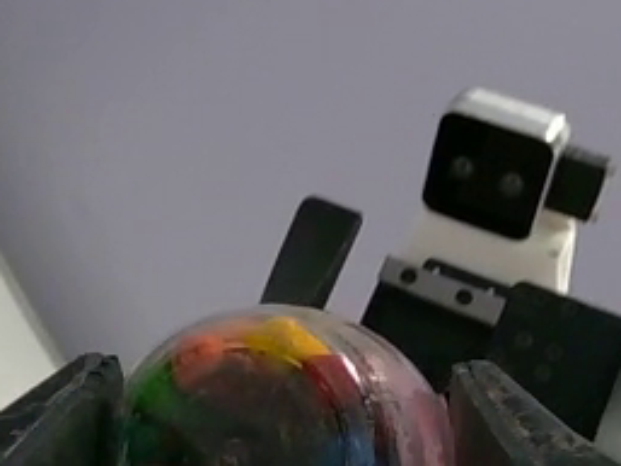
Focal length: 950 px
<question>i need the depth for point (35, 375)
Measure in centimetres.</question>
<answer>78.8 centimetres.</answer>
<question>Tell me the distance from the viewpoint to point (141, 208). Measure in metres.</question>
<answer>0.874 metres.</answer>
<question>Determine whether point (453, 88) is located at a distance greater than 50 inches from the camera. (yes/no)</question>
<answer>No.</answer>
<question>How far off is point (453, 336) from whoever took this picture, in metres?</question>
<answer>0.317 metres.</answer>
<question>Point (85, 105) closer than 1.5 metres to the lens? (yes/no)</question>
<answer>Yes.</answer>
